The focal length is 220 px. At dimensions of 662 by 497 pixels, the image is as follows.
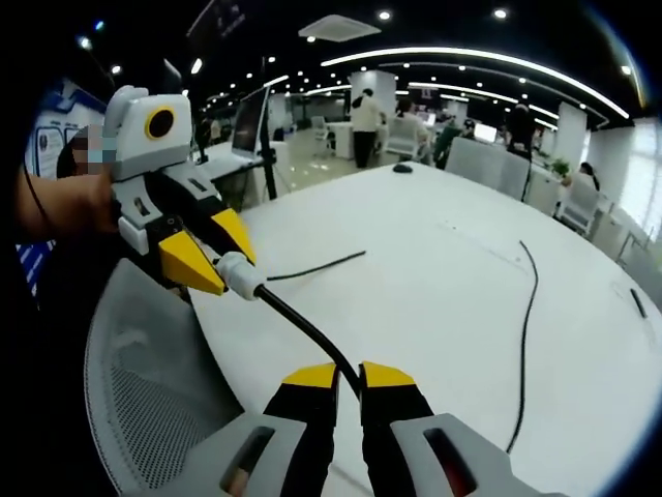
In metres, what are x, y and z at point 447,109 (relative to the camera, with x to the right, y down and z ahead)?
(2.785, -3.887, 4.261)

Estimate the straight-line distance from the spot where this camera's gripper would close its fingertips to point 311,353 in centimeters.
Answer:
16.9

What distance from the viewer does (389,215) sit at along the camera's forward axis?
58.4cm

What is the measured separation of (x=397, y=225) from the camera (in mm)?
544

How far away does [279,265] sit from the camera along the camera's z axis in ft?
1.383

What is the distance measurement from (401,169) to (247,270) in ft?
3.241

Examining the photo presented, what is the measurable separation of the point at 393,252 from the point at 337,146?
14.050ft

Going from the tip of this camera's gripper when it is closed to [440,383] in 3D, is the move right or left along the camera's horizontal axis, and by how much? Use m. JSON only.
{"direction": "right", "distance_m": 0.124}

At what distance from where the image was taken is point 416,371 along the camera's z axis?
0.810ft

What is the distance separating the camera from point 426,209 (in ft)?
2.039

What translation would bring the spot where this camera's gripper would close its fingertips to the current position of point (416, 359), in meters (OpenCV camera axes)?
(0.098, 0.075, 0.135)

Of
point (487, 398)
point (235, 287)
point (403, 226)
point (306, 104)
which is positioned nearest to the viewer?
point (235, 287)

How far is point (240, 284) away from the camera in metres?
0.109

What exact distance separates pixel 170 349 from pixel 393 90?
691.1cm

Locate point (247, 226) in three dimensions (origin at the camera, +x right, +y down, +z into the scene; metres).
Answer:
(-0.252, -0.086, 0.554)

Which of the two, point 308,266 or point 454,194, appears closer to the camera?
point 308,266

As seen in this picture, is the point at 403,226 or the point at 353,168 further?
the point at 353,168

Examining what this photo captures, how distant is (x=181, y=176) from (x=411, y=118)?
3.131 m

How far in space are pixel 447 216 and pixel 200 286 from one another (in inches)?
25.12

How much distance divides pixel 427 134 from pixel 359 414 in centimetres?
344.3

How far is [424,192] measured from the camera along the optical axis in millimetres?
741

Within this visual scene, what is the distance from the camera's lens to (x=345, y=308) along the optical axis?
0.338 meters

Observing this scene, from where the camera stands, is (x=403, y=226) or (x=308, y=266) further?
(x=403, y=226)

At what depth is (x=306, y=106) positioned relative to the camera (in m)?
4.871

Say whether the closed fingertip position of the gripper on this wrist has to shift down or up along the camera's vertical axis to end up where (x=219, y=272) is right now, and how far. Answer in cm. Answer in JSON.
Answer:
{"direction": "up", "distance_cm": 5.3}

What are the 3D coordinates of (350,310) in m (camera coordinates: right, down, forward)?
(0.015, 0.081, 0.335)

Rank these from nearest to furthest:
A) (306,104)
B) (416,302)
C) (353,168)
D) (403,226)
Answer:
(416,302), (403,226), (353,168), (306,104)
